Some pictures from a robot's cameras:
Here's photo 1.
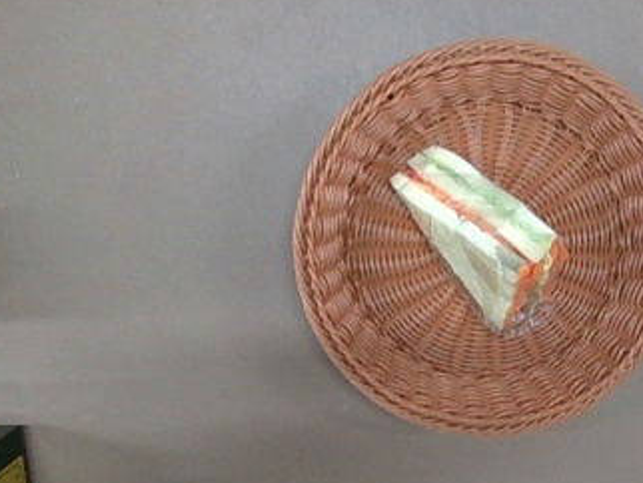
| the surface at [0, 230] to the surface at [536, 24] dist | 45.3 centimetres |
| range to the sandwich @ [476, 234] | 52.1 centimetres |
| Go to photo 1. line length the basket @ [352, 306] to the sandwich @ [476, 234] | 13.4 centimetres |
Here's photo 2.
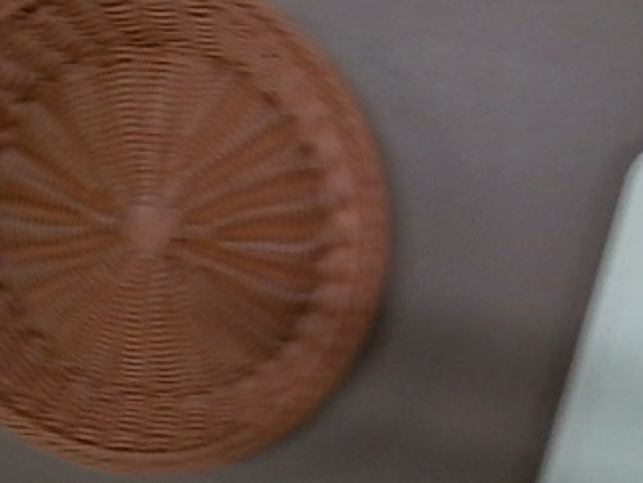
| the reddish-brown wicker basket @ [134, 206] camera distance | 49.9 centimetres |
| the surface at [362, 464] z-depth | 49.7 centimetres |
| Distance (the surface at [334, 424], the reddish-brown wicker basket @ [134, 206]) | 18.6 centimetres |
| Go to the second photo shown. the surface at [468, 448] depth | 48.4 centimetres |
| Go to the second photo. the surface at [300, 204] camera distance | 48.0 centimetres |
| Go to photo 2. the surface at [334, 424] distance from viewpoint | 49.7 centimetres |
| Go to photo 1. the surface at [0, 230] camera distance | 64.8 centimetres |
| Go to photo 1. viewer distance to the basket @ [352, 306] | 61.2 centimetres |
